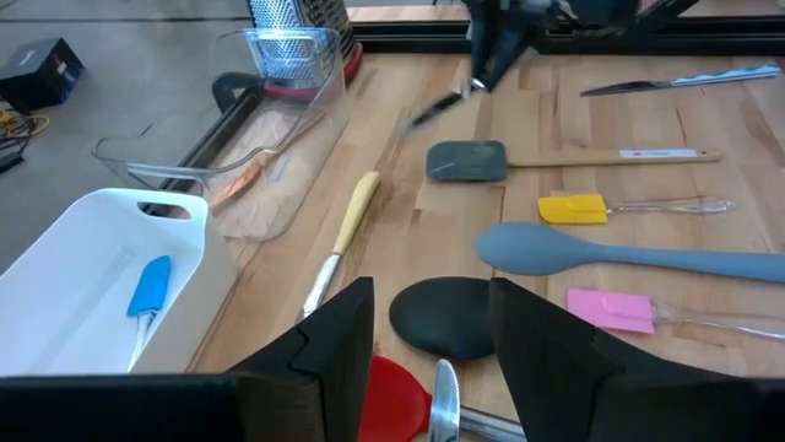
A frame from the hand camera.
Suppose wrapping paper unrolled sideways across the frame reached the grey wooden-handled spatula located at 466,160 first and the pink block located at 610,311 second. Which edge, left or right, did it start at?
left
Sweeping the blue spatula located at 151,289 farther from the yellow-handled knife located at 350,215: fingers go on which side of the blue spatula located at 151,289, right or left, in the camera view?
right
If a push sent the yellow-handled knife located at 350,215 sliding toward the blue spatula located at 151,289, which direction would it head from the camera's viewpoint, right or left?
left
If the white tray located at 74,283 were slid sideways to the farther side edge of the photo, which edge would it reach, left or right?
right
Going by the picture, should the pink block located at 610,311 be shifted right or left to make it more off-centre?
right
